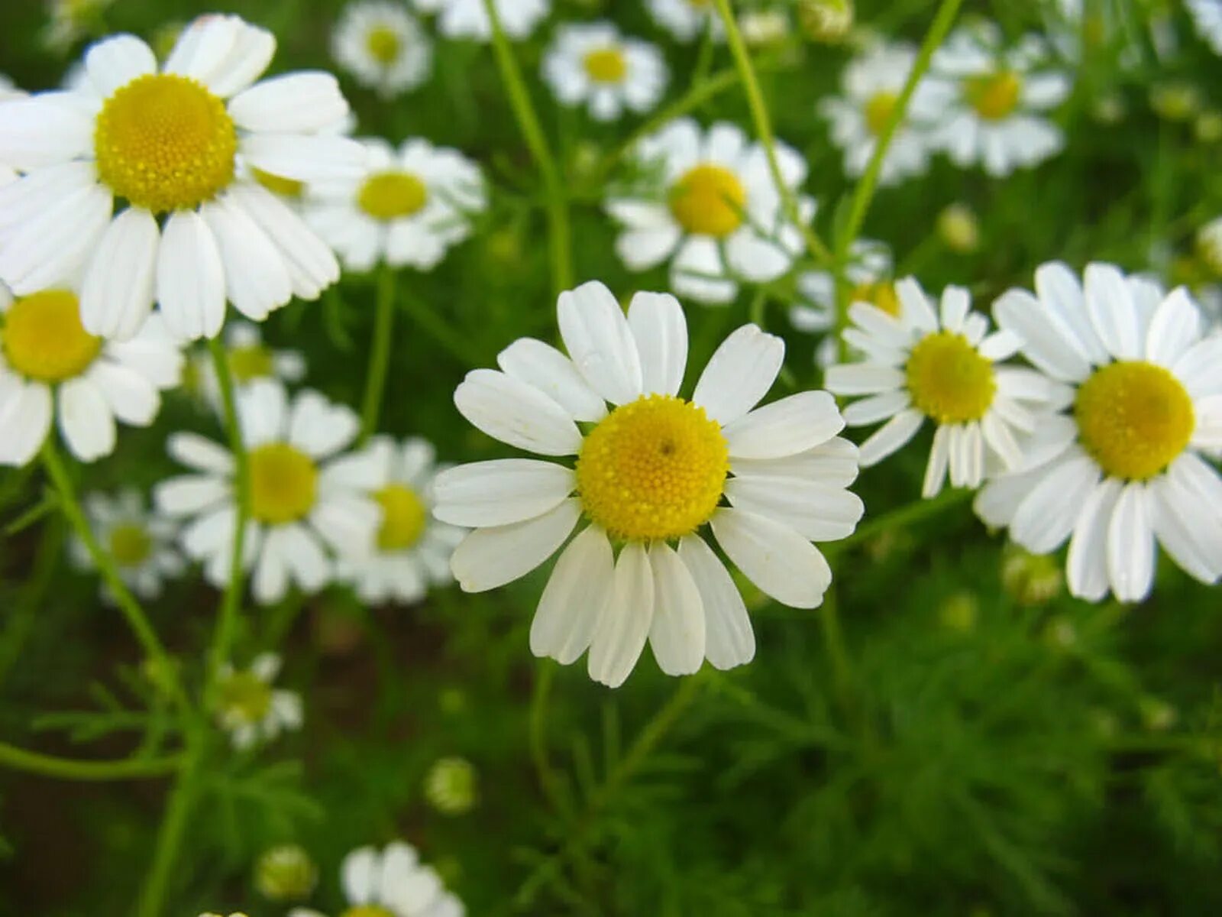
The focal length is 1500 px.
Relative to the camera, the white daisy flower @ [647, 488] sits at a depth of 7.6 cm.
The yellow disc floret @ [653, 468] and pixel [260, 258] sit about 2.6 cm from each other.
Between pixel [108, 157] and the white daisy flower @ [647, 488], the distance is 3.5 cm.
